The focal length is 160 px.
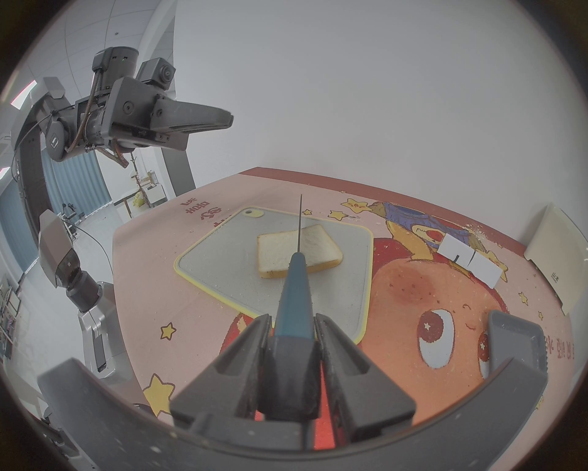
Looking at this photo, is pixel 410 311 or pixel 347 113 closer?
pixel 410 311

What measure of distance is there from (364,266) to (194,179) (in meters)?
1.408

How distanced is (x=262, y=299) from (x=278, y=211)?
0.195 metres

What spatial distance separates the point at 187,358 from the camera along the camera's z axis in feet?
0.349

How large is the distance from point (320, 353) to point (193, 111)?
0.188 metres

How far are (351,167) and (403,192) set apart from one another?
169 millimetres

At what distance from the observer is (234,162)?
2.457 ft

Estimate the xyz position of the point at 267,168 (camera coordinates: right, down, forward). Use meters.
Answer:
(-0.110, -0.288, 0.643)

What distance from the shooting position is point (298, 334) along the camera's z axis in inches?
2.69

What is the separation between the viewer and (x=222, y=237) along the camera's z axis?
0.248m

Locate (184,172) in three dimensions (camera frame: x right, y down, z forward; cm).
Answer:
(-170.5, -99.7, 209.6)

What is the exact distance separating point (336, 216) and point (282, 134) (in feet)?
1.368

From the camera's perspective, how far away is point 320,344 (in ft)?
0.222

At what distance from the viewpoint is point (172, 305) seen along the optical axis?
149 mm

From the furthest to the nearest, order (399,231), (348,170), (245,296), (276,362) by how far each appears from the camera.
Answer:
(348,170) > (399,231) > (245,296) > (276,362)

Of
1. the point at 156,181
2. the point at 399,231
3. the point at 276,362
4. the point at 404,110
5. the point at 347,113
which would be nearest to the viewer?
the point at 276,362

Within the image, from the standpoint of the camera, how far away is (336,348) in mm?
62

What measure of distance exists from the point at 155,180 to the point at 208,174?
2.139m

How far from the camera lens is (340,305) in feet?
0.486

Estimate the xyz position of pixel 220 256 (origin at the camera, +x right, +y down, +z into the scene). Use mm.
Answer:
(-104, 29, 213)

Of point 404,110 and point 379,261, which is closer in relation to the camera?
point 379,261

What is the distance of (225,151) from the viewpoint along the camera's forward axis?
2.459ft
